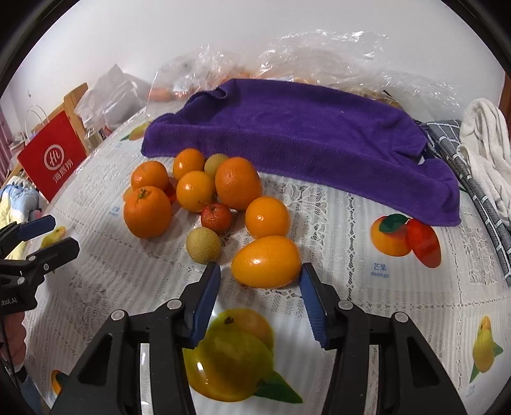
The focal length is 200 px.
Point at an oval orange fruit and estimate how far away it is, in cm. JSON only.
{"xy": [267, 262], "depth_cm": 10.7}
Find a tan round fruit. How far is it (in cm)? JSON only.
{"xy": [203, 245], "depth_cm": 12.1}
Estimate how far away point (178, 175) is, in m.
0.166
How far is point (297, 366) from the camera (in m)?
0.088
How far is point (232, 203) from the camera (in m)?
0.142
